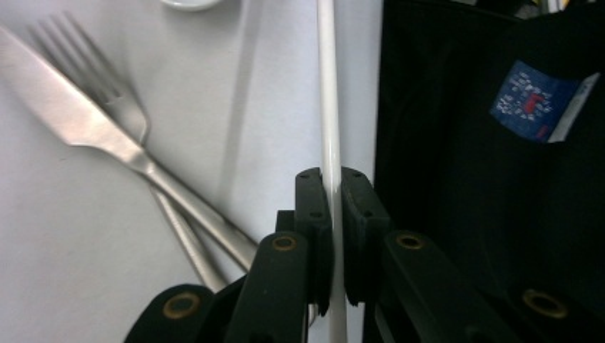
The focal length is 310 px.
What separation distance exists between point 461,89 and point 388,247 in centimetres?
19.9

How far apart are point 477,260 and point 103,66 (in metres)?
0.236

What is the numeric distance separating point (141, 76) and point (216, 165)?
6.1 centimetres

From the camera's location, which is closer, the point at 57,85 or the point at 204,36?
the point at 57,85

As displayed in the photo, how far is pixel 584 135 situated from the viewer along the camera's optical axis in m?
0.194

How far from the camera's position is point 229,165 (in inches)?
6.27

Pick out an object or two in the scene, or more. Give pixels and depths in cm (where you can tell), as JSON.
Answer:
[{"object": "knife", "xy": [87, 129], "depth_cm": 13.9}, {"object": "thin white stick", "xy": [328, 107]}]

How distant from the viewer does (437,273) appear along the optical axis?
0.198 ft

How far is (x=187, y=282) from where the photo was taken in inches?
5.81

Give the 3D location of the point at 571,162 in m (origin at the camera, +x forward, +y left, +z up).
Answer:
(0.192, -0.168, 0.006)

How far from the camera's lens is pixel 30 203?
14.4cm

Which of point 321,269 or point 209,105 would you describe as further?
point 209,105

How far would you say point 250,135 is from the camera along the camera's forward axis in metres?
0.163

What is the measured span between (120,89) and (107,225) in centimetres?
6.8

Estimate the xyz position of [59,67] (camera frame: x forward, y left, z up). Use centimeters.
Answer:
(14.6, 11.6, 5.0)

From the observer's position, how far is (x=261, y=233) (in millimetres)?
156

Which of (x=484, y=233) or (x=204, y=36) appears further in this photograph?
(x=484, y=233)

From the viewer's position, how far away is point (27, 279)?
5.48 inches
